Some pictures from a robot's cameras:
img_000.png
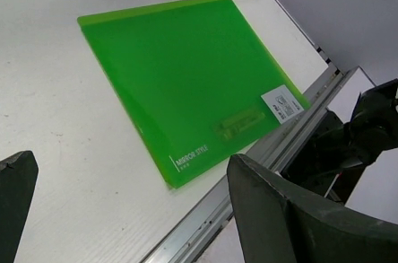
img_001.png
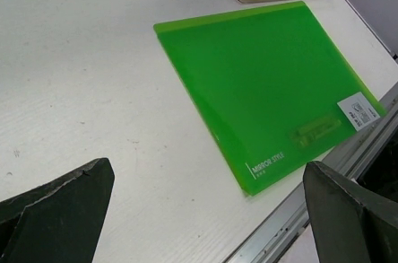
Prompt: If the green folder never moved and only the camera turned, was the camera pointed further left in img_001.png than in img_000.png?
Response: Yes.

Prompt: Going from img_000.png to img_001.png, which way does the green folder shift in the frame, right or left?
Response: Right.

